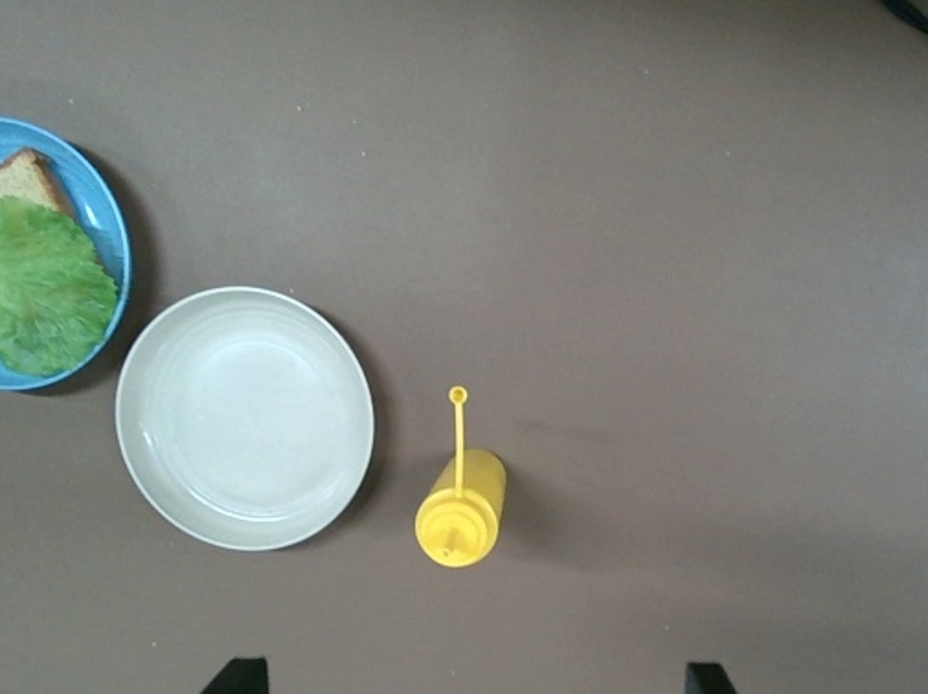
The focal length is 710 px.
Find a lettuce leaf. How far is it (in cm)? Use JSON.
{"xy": [41, 287], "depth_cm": 51.0}
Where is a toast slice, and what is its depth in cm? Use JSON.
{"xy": [24, 177], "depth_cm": 51.8}
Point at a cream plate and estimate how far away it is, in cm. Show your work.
Pixel: (245, 415)
Opposite edges: (244, 287), (244, 549)
Span in the image = 549 - 287 = 262 px
Physical span: about 19.9 cm
Depth = focal length * physical span / span in the image = 710 * 19.9 / 262 = 53.9 cm
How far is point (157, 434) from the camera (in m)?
0.547
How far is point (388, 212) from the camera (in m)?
0.528
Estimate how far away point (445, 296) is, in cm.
53.4
